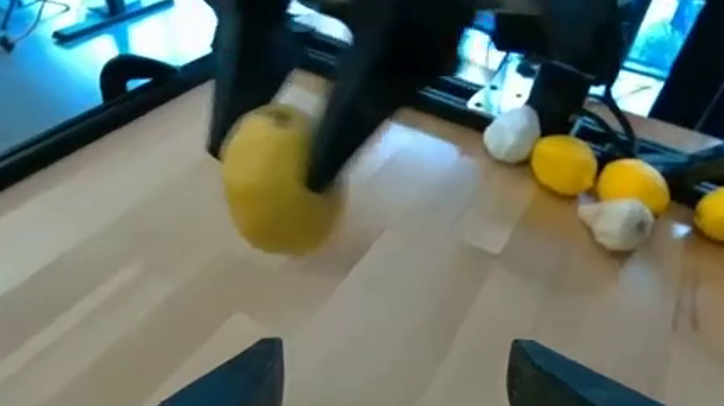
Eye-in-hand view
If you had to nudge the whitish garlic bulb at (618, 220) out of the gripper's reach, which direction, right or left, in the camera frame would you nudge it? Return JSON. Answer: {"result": "right"}
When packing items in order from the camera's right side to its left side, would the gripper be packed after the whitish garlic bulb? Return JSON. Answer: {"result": "yes"}
